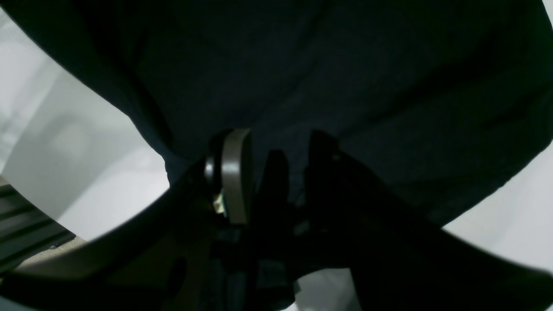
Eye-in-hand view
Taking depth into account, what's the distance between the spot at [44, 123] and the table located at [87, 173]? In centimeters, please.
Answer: 6.2 centimeters
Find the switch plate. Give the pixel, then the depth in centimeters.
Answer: Not visible
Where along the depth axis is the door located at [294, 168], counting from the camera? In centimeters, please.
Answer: Not visible
